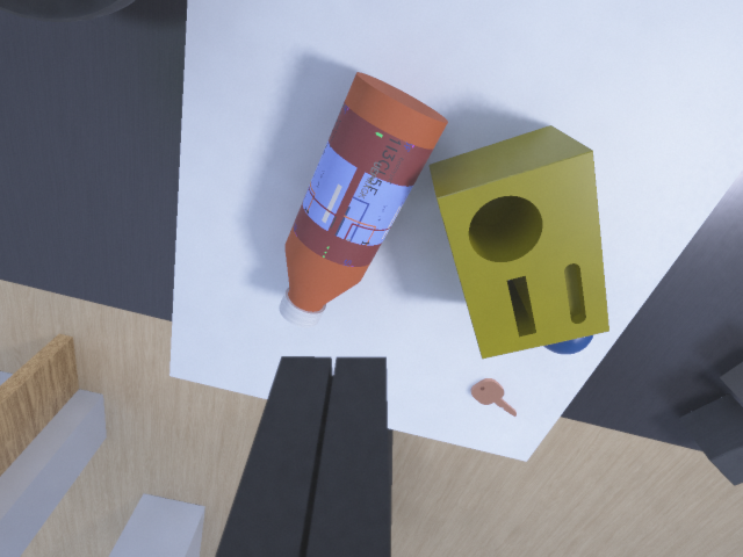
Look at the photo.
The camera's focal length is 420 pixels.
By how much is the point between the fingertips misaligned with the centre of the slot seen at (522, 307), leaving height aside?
Roughly 111 millimeters

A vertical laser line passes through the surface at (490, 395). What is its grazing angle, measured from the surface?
Roughly 90 degrees

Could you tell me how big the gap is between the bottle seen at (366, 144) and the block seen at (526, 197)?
Roughly 7 millimeters

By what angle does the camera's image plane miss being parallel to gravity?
Roughly 60 degrees

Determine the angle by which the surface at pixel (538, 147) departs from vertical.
Roughly 0 degrees

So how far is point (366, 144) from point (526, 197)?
Roughly 85 millimeters

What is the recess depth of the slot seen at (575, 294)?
Roughly 8 millimeters

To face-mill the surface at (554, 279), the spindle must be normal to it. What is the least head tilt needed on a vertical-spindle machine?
Roughly 0 degrees

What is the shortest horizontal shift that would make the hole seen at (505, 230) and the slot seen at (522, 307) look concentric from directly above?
Roughly 51 millimeters

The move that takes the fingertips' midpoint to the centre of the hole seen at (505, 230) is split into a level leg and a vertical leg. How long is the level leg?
Roughly 73 millimeters

